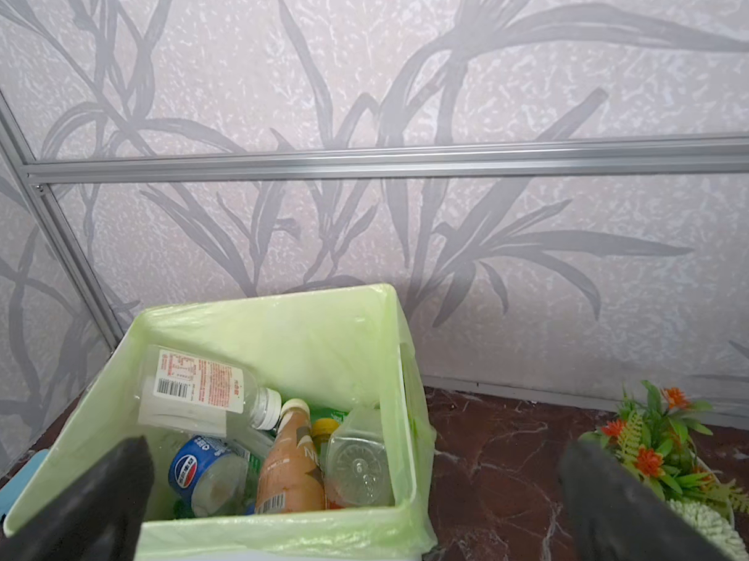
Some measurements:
In image coordinates, the white cap at 273,413 lies on the following side of the gripper: left.
Sliding the brown bottle over to the bin at 326,346 would move it in the image in this vertical direction: up.
For the bin at 326,346 to line up with the gripper, a person would need to move it in this view to the right.
In image terms, to be aligned with the gripper, the brown bottle must travel to the right.
